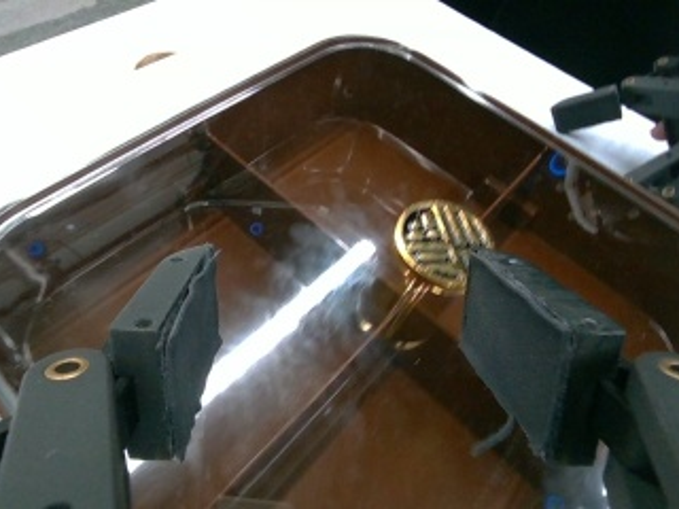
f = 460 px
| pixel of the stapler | not found |
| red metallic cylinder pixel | can't see any red metallic cylinder |
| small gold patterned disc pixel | (442, 247) |
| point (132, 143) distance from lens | 0.196 m |
